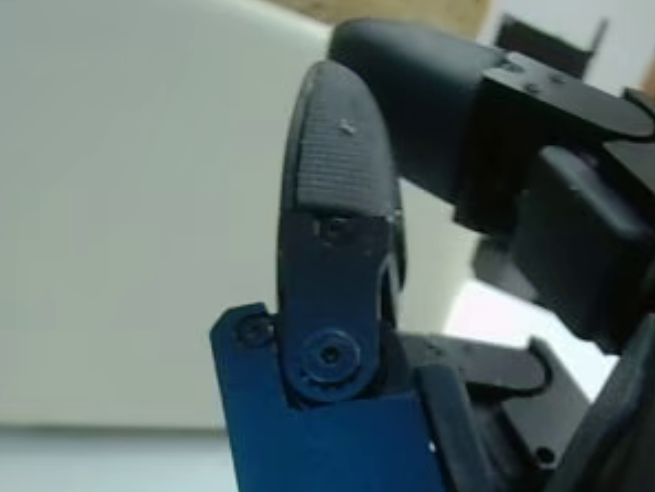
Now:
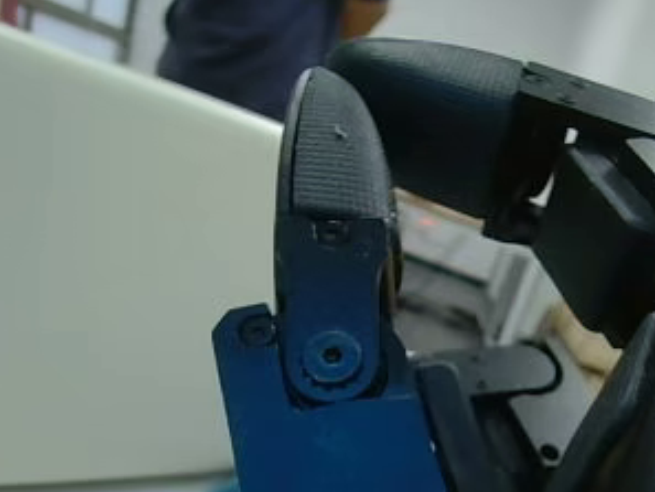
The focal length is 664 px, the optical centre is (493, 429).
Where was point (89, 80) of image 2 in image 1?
[265, 21]
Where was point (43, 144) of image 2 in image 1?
[217, 89]
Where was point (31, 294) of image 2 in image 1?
[199, 242]
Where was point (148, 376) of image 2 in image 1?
hidden
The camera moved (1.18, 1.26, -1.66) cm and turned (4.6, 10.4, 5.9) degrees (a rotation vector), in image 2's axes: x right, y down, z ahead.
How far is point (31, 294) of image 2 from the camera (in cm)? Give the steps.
Match in image 1: (199, 242)
Lens distortion: small
Corrected for the turn = (199, 242) rotated by (-4.6, -10.4, -5.9) degrees = (31, 322)
Shift in y = 322 - 294 = 28 px
Pixels from centre = 322 - 429 = -107 px
Depth = (focal length · move down - pixels from centre · move ahead) / shift = (664 · 1.26 - (-107) · (-1.66)) / 28 = (836.64 - 177.62) / 28 = 659.02 / 28 = 23.5 cm
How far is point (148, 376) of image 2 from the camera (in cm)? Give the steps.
Match in image 1: hidden, so can't triangulate
Estimated depth ≈ 28.0 cm
